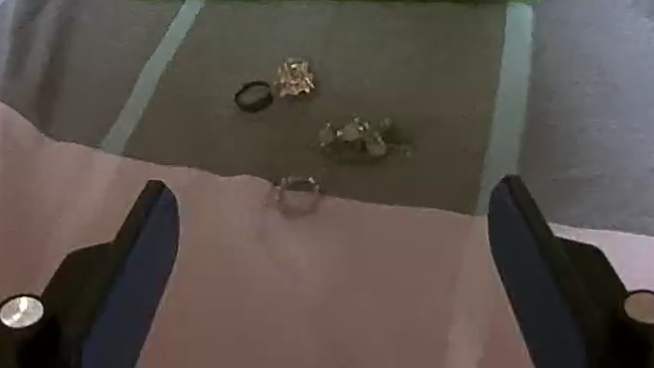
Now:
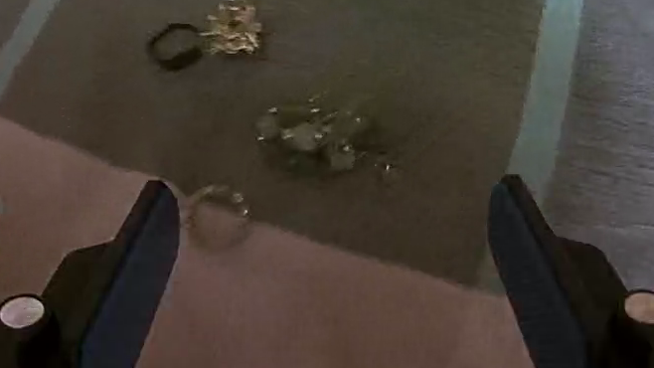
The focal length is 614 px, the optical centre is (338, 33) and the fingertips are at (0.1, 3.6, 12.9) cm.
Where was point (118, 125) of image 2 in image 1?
[220, 151]
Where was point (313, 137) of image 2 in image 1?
[358, 130]
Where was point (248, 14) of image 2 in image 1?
[304, 67]
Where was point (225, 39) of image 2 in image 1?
[290, 85]
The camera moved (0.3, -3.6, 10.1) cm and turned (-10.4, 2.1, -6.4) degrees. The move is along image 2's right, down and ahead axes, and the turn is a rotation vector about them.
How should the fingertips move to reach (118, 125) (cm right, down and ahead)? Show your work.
Same point in image 1: (220, 151)
Lens distortion: small
With the camera's turn undone = (220, 151) rotated by (10.4, -2.1, 6.4) degrees = (192, 24)
Shift in y = 24 - 125 = -101 px
Pixels from centre = 24 - 33 = -9 px
Depth = (focal length · move down - pixels from centre · move ahead) / shift = (614 · (-3.6) - (-9) · 10.1) / (-101) = (-2210.4 - (-90.9)) / (-101) = -2119.5 / (-101) = 21.0 cm
Right of the camera ≈ -7.9 cm
Down from the camera ≈ 3.3 cm
Offset = (right, down, depth) - fingertips = (-7.9, 3.3, 21.0) - (0.1, 3.6, 12.9) = (-8.0, -0.3, 8.1) cm
Would closing now pinch that exact spot? no
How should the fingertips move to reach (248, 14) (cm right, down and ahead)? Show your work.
Same point in image 1: (304, 67)
Lens distortion: small
With the camera's turn undone = (304, 67) rotated by (10.4, -2.1, 6.4) degrees = (284, -50)
Shift in y = -50 - 14 = -64 px
Pixels from centre = -50 - 33 = -83 px
Depth = (focal length · move down - pixels from centre · move ahead) / shift = (614 · (-3.6) - (-83) · 10.1) / (-64) = (-2210.4 - (-838.3)) / (-64) = -1372.1 / (-64) = 21.4 cm
Right of the camera = (x - centre x) · depth / focal length = (248 - 338) · 21.4 / 614 = -3.1 cm
Down from the camera = (y - centre y) · depth / focal length = (14 - 33) · 21.4 / 614 = -0.7 cm
Offset = (right, down, depth) - fingertips = (-3.1, -0.7, 21.4) - (0.1, 3.6, 12.9) = (-3.2, -4.3, 8.5) cm
Would closing now pinch that exact spot? no
